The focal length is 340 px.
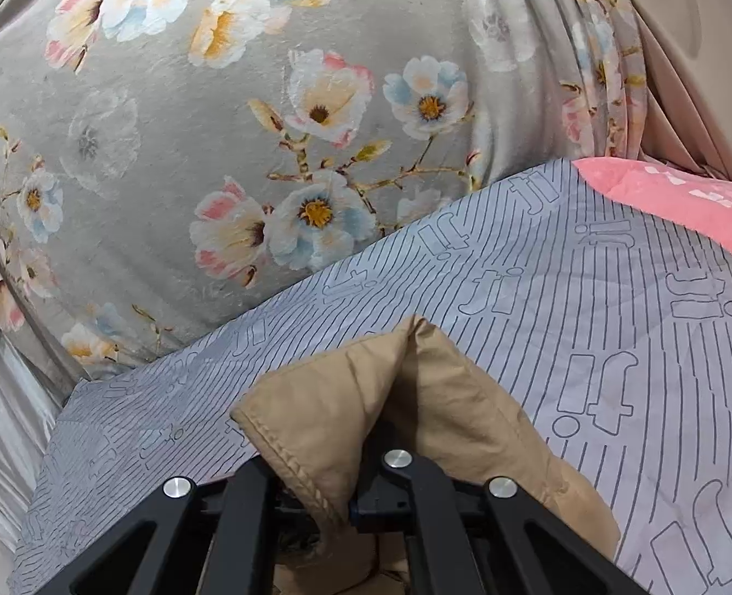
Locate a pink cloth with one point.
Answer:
(692,205)

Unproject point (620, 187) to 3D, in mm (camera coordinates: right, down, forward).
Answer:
(503, -216, 499)

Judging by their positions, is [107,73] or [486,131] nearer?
[107,73]

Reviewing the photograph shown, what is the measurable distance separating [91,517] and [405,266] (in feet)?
2.56

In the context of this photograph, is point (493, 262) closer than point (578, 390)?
No

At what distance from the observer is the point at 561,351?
31.5cm

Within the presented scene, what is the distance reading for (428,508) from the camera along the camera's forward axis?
62mm

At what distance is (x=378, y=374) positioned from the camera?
99 millimetres

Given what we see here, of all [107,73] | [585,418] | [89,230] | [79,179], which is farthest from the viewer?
[89,230]

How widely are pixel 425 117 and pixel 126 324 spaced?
80.7cm

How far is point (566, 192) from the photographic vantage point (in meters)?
0.55

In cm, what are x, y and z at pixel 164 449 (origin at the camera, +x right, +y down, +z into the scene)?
(-35.8, 27.3, 48.5)

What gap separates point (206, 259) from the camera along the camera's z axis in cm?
62.4

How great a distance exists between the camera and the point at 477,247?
57.7cm

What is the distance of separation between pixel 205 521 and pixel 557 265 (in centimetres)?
49.5

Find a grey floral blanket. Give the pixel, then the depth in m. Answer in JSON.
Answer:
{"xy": [209, 128], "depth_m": 0.490}

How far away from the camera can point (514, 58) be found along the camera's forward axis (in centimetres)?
48.9

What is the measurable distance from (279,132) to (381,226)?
280 millimetres

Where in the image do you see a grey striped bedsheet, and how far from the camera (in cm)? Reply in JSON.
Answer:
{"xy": [588, 298], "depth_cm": 35.0}

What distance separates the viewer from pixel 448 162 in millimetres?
623
